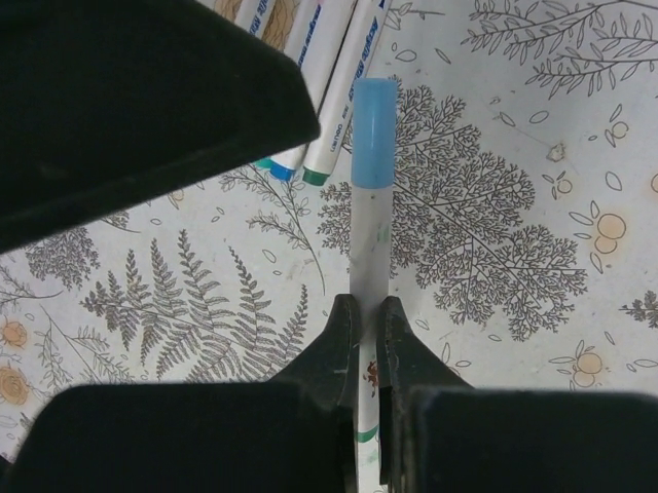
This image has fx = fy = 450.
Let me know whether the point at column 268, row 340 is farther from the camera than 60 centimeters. nope
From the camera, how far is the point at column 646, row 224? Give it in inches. Close to 6.4 inches.
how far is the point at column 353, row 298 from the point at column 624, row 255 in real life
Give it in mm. It comes to 117 millimeters.
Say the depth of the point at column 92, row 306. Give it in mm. 273 millimeters, roughly.
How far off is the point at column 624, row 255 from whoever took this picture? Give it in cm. Maybe 16.7 centimeters.
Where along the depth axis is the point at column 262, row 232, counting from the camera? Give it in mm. I'd say 223 millimeters.
